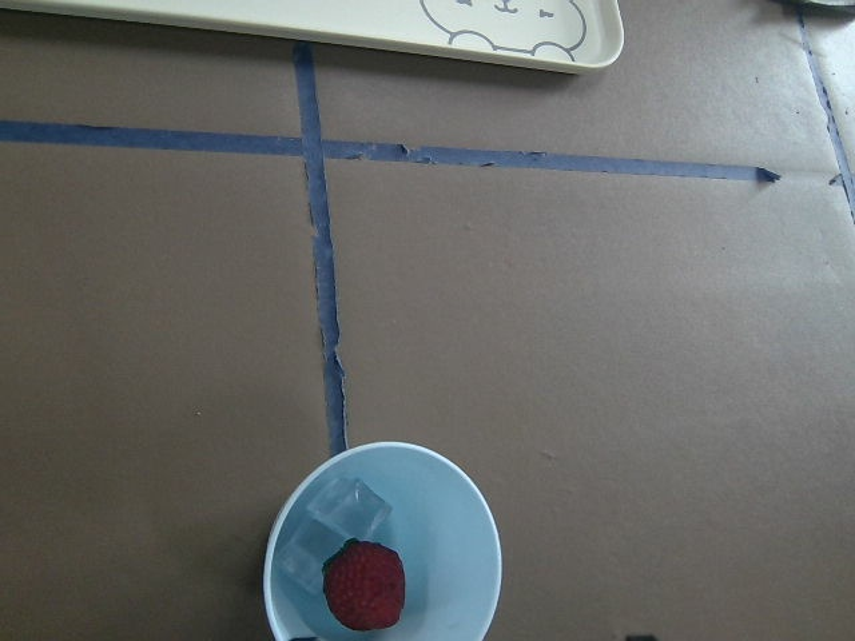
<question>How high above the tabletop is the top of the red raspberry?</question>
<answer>Around 34 mm</answer>
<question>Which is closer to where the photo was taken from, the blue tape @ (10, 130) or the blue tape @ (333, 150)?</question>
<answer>The blue tape @ (10, 130)</answer>
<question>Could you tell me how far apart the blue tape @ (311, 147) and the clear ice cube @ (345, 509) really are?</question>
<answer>Around 176 mm</answer>
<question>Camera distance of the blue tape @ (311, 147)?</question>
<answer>Around 313 mm</answer>
